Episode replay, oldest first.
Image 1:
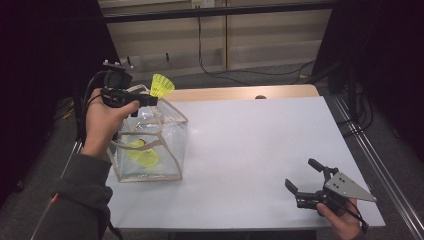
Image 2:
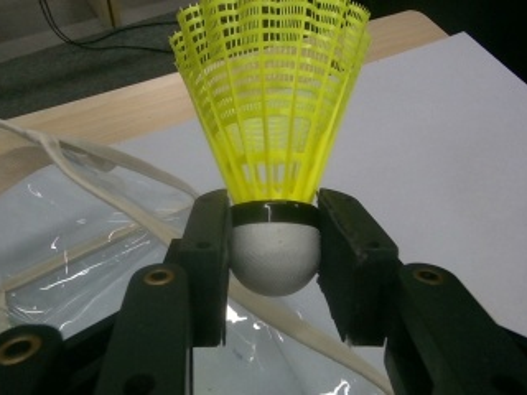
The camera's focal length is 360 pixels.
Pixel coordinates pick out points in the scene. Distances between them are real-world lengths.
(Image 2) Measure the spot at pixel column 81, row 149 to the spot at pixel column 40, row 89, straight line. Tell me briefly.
1321 millimetres or so.
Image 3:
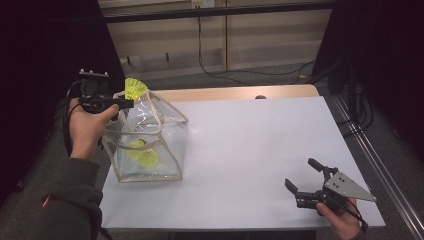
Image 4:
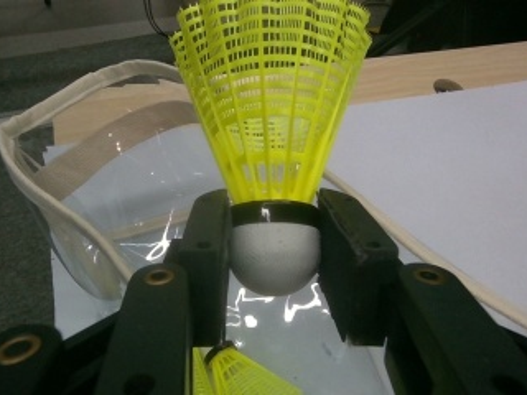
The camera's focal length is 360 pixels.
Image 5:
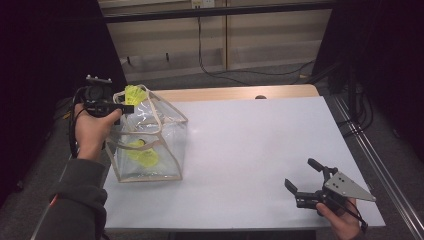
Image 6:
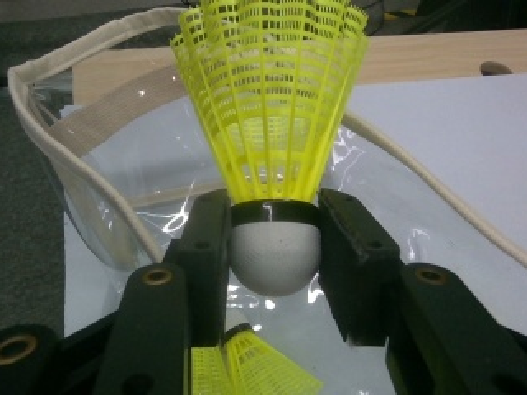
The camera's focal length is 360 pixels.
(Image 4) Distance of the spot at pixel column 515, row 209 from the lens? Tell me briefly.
430 millimetres or so.
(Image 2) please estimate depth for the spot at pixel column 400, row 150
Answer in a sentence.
It's 471 millimetres away.
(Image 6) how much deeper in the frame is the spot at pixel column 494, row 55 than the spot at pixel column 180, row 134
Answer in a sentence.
My estimate is 183 millimetres.
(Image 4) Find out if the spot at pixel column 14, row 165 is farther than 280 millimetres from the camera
no
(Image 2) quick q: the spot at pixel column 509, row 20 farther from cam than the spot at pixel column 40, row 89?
no
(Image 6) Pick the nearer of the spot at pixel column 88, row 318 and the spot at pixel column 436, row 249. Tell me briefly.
The spot at pixel column 88, row 318, I think.
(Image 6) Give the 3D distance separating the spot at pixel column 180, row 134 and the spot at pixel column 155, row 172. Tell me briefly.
Estimated: 49 millimetres.
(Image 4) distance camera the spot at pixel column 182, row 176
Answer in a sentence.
It's about 370 millimetres away.
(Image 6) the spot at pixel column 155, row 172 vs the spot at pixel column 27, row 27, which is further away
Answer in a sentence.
My answer is the spot at pixel column 27, row 27.
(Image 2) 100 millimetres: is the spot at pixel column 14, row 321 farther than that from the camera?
yes
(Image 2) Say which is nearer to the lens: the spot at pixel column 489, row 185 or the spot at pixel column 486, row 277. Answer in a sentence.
It looks like the spot at pixel column 486, row 277 is nearer.
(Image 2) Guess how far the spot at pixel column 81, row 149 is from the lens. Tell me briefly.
206 millimetres, roughly.
